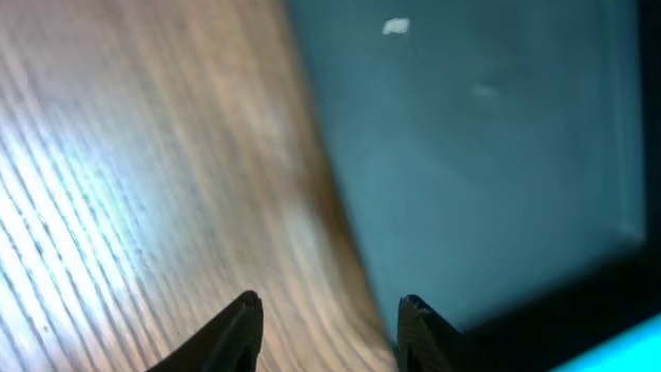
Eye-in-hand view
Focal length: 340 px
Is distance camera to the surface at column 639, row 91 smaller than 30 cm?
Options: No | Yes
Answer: Yes
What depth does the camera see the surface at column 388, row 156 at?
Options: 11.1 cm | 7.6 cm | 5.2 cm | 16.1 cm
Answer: 16.1 cm
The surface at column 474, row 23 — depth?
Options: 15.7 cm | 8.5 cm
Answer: 15.7 cm
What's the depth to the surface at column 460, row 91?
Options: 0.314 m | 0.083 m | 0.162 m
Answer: 0.162 m
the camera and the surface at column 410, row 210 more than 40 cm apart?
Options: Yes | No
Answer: No
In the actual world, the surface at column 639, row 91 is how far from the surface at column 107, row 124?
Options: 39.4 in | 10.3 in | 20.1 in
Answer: 10.3 in
